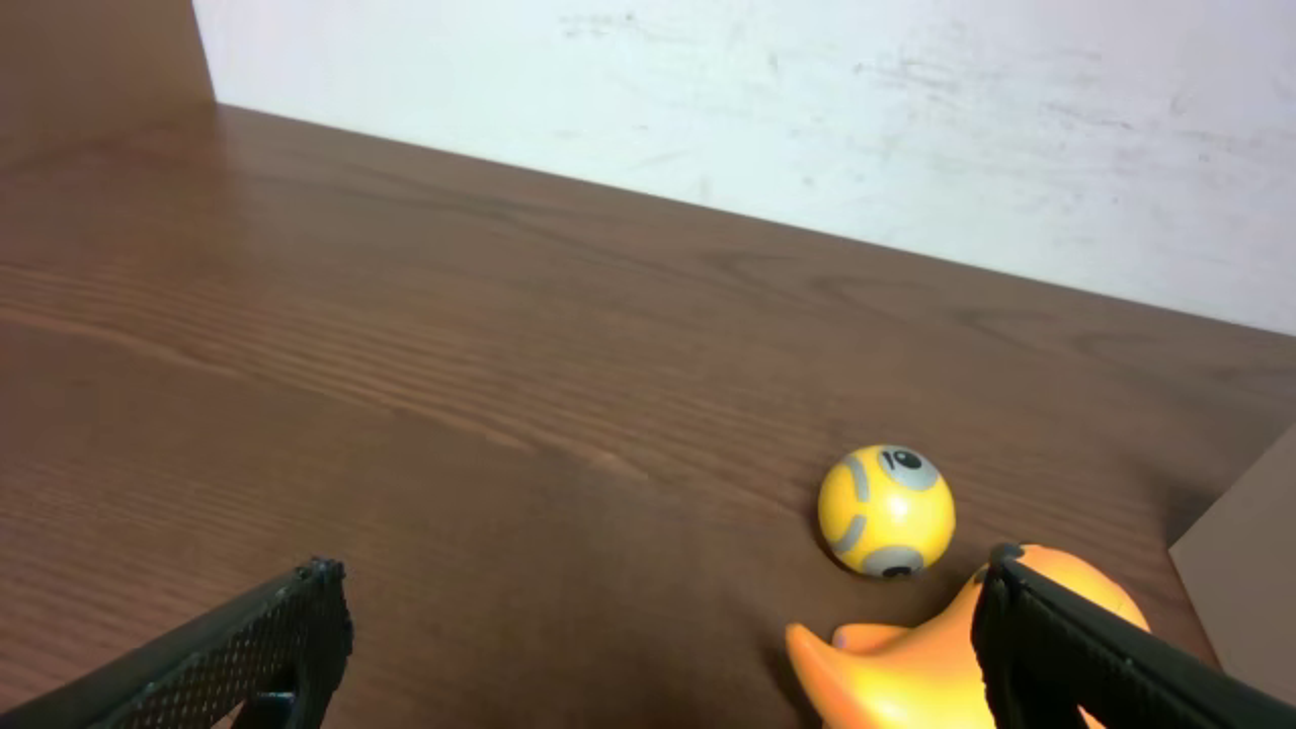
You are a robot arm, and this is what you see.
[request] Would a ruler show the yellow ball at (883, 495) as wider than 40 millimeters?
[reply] Yes.
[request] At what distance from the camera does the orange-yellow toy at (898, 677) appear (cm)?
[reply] 20.3 centimeters.
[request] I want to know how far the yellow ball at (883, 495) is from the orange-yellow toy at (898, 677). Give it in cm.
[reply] 8.5 centimeters.
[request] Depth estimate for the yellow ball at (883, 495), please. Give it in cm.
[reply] 27.3 centimeters.
